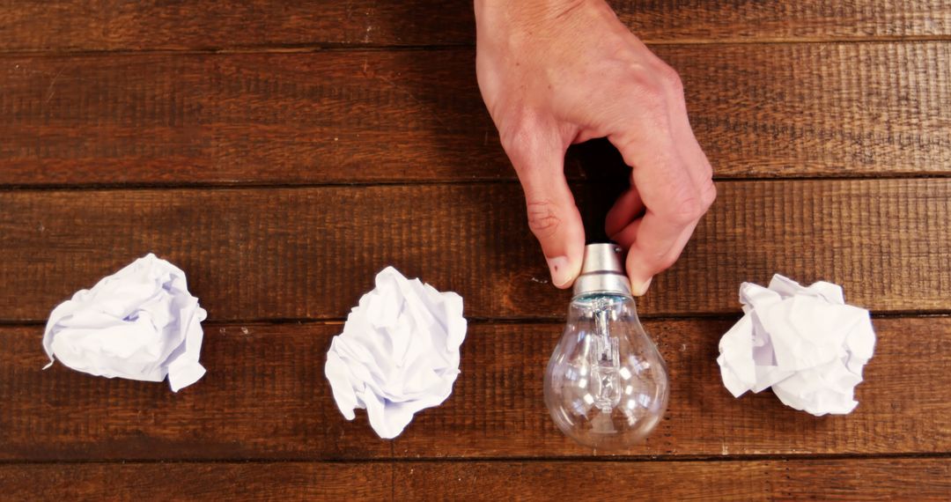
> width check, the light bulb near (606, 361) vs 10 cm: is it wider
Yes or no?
No.
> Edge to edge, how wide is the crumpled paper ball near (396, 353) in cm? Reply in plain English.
I'd say 6.3 cm.
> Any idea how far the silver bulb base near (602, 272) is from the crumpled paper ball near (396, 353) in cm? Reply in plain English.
It comes to 11.0 cm.
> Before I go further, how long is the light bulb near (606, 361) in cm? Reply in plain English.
About 9.8 cm.
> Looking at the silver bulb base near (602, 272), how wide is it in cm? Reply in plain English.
About 2.5 cm, judging by the image.
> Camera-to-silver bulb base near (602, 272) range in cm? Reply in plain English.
About 45.0 cm.
